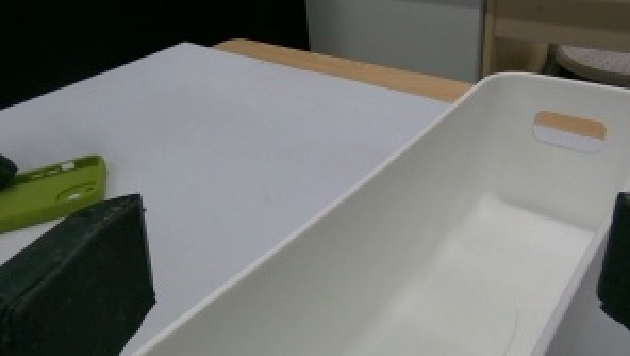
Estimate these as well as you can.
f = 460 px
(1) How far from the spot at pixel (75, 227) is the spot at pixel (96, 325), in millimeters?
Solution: The straight-line distance between the spot at pixel (96, 325) and the spot at pixel (75, 227) is 16 mm.
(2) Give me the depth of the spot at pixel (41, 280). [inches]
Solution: The spot at pixel (41, 280) lies at roughly 2.4 in from the camera.
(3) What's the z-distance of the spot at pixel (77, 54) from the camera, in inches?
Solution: The camera sees the spot at pixel (77, 54) at a depth of 42.4 in.
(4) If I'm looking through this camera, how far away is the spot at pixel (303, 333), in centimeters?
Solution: Relative to the camera, the spot at pixel (303, 333) sits at a depth of 20.4 cm.
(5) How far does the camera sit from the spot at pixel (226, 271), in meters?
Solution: The range from the camera to the spot at pixel (226, 271) is 0.303 m.
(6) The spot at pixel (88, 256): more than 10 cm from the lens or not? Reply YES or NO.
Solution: NO
